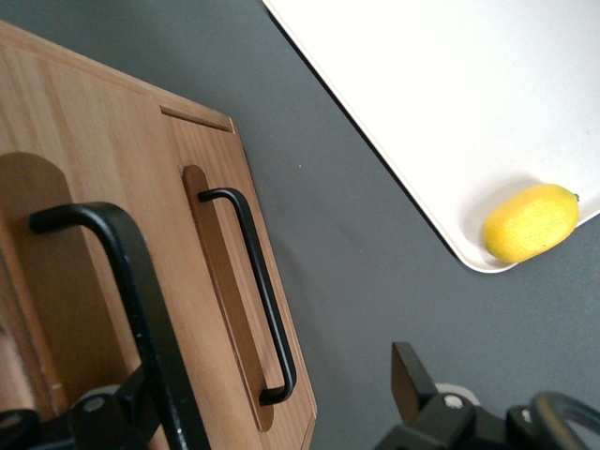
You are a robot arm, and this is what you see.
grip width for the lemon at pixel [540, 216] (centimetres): 5.2
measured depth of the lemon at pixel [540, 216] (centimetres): 29.6
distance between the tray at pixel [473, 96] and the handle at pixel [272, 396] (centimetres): 31.4
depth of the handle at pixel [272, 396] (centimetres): 27.5
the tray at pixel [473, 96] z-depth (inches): 13.1
